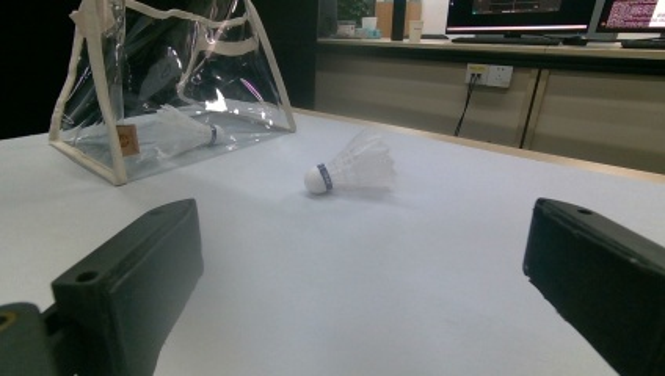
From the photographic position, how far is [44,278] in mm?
214

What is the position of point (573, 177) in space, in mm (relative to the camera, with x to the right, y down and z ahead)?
(255, -10, 357)

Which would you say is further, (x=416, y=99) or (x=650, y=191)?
(x=416, y=99)

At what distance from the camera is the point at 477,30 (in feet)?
4.493

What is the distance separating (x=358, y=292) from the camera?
20.4 cm

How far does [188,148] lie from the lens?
40.6 centimetres

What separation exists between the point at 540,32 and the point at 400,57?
1.676ft

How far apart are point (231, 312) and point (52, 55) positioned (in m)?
0.827

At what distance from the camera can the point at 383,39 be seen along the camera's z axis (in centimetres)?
152.8

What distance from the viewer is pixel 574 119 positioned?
1.082m

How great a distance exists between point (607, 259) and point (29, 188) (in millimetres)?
434

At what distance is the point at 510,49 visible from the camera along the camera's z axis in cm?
111.7

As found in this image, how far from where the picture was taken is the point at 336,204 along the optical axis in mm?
303

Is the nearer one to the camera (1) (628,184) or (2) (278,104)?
(1) (628,184)

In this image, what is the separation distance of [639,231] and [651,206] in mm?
60

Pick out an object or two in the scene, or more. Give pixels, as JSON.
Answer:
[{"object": "clear bag", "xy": [168, 86]}]

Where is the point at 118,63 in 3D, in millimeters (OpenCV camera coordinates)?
(-207, -120, 328)

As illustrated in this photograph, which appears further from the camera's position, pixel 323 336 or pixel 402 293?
pixel 402 293
